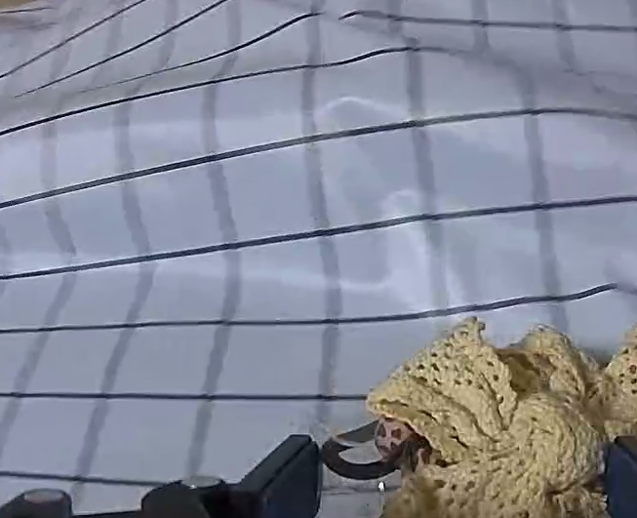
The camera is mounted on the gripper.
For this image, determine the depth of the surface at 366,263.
Roughly 10.4in.
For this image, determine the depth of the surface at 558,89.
Roughly 9.9in.
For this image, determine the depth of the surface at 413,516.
Roughly 5.1in.
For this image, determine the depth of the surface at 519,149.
Roughly 9.7in.
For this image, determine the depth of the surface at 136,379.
Roughly 10.1in.
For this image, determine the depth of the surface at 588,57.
Roughly 12.4in.
